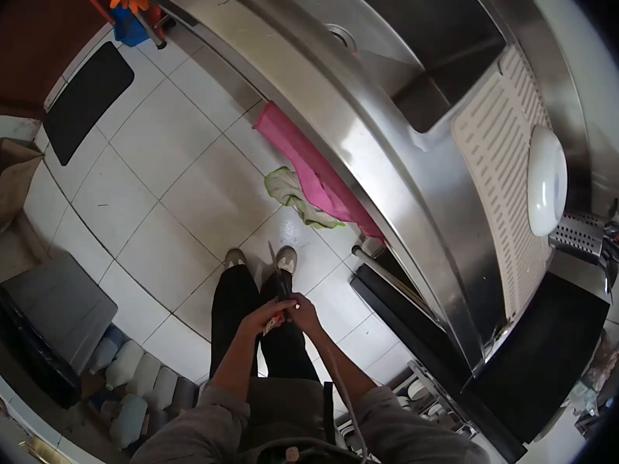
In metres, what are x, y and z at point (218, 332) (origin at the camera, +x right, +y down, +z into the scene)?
(-0.345, 0.388, 0.806)

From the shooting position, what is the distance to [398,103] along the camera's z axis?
48.0cm

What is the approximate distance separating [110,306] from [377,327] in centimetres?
148.1

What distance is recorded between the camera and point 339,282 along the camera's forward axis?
1151mm

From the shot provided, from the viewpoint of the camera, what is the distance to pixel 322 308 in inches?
46.33

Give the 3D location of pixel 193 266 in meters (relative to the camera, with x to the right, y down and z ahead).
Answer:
(-0.510, 0.155, 0.949)

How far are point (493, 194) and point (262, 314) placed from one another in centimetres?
51.8

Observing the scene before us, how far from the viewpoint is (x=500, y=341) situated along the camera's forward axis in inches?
15.02

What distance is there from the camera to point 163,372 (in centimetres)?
96.2

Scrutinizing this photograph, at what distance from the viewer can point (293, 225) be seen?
3.488ft

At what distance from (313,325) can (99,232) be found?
1.043 meters

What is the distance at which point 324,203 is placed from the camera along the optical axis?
1.769ft

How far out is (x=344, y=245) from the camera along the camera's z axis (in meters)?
1.109

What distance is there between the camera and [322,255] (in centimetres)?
108.9

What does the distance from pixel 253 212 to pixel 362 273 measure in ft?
1.908

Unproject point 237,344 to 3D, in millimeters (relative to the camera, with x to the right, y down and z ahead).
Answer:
(-146, 235, 435)

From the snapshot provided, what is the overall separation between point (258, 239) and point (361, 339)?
2.840ft
